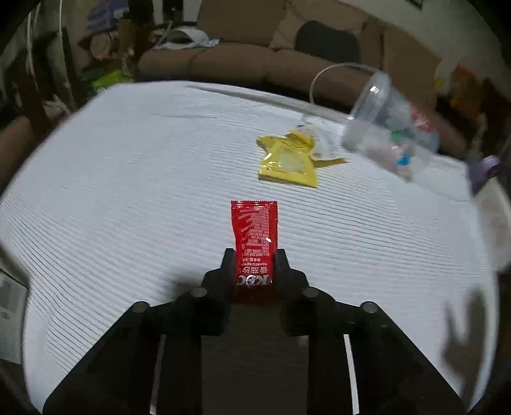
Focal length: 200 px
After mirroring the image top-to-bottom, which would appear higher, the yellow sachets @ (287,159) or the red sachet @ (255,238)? The red sachet.
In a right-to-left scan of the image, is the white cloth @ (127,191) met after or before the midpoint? After.
